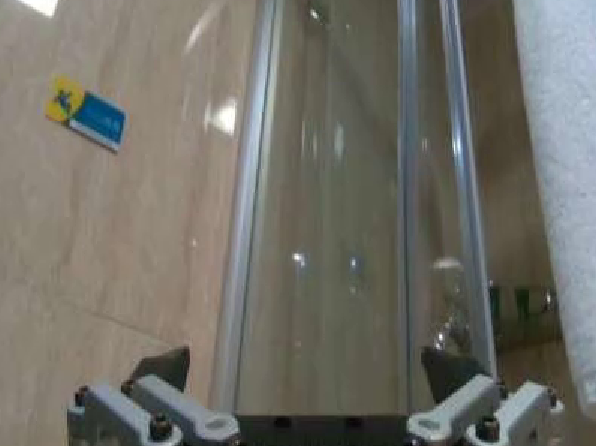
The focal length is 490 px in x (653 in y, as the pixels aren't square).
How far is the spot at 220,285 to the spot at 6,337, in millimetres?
Estimated: 331 millimetres.
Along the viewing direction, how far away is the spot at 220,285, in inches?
Looks like 33.5 inches.
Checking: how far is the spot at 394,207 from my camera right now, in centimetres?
Depth: 62.2 centimetres.
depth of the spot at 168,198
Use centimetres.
I'd estimate 82.6 centimetres.
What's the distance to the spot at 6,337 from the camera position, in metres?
That's 0.631 metres.
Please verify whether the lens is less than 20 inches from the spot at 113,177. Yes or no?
No.
